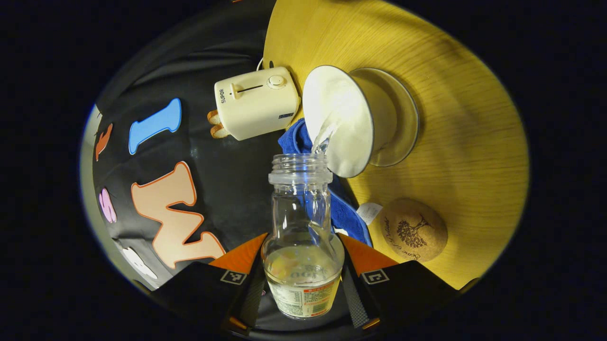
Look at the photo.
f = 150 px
point column 386, row 257 or point column 407, row 177 farther away - Point column 407, row 177
point column 233, row 221 z-depth - 402 millimetres
distance from camera to point column 321, row 278 - 75 millimetres
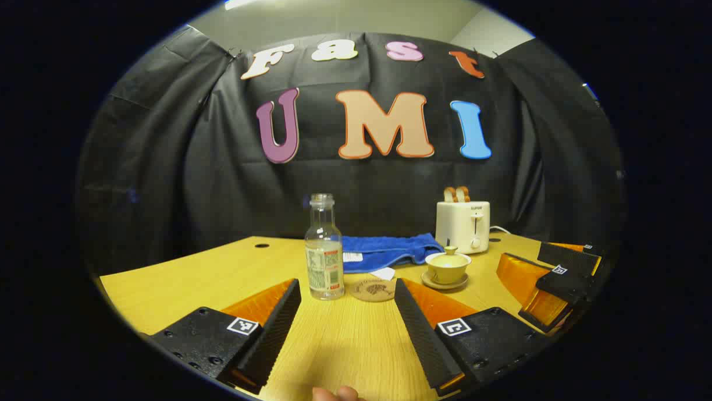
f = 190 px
point column 365, row 208 or the blue towel @ column 387, row 250 farther away - Point column 365, row 208
point column 206, row 127 z-depth - 615 millimetres
distance from camera to point column 473, row 186 - 619 millimetres
